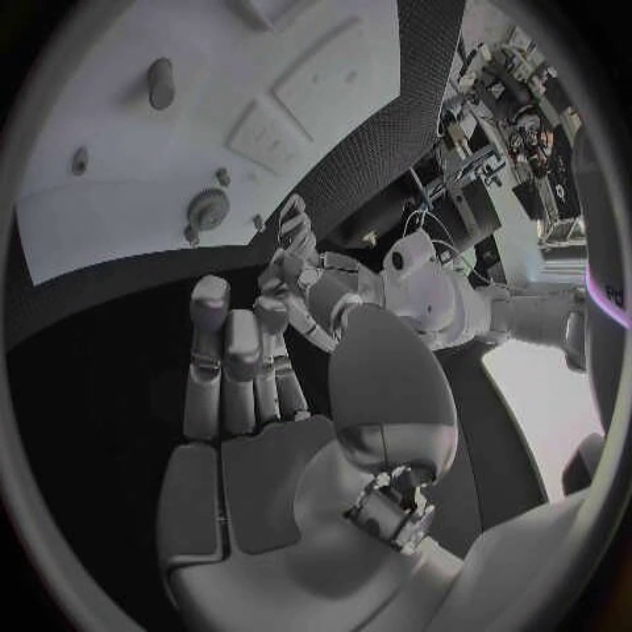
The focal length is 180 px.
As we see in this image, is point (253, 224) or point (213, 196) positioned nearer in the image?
point (213, 196)

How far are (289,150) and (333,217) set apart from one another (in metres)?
0.387

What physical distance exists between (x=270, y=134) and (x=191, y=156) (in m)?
0.089

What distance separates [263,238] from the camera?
403mm

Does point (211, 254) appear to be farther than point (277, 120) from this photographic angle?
Yes

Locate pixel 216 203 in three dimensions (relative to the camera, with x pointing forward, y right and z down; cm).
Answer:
(19.2, -12.1, -11.6)

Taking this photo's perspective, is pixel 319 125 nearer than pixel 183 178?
No

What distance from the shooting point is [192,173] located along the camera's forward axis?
14.4 cm

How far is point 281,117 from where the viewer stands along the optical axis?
0.147 meters

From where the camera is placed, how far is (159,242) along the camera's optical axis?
0.609 feet

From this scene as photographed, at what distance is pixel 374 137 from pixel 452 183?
988mm

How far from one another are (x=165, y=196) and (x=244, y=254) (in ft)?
0.893

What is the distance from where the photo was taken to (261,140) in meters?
0.159

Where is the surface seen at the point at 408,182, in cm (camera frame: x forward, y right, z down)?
(97.2, 67.1, -73.0)

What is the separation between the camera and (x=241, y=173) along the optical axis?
192 mm

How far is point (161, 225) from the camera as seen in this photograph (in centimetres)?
16.6

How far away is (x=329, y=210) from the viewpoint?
48.5 centimetres

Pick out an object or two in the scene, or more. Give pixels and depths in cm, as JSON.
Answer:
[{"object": "round knob", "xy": [206, 208], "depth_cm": 18.6}]
